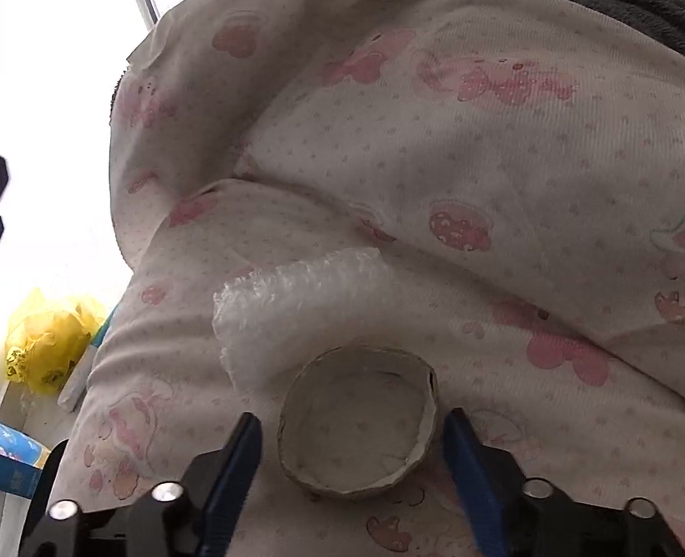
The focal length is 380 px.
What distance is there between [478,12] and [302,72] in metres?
0.11

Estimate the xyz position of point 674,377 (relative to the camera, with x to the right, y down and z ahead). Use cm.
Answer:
(12.6, 3.3, 9.8)

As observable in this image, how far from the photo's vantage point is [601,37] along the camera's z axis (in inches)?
5.19

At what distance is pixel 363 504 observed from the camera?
0.332 ft

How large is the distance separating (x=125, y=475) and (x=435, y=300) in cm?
15.0

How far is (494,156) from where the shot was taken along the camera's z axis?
0.433ft

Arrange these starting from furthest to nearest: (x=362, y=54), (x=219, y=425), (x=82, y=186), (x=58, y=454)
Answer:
(x=82, y=186)
(x=58, y=454)
(x=362, y=54)
(x=219, y=425)

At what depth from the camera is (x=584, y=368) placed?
0.395ft

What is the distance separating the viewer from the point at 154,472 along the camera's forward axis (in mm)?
118

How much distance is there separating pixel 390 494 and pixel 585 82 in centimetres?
16.8

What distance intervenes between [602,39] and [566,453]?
19.8 cm

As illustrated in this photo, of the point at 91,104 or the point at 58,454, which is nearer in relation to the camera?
the point at 58,454

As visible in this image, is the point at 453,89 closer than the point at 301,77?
Yes

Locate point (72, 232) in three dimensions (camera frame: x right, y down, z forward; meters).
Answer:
(-0.955, -0.188, 1.085)

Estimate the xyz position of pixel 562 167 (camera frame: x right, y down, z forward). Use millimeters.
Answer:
(77, -41, 114)

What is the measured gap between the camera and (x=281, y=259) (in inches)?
7.83

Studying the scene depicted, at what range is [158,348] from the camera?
16.6 cm

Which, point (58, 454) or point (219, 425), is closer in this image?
point (219, 425)

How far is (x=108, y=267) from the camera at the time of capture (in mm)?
1132

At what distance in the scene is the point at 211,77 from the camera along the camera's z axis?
0.692 ft

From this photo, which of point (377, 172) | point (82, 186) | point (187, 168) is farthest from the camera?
point (82, 186)

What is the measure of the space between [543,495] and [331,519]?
6.5 centimetres

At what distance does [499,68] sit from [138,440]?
218mm
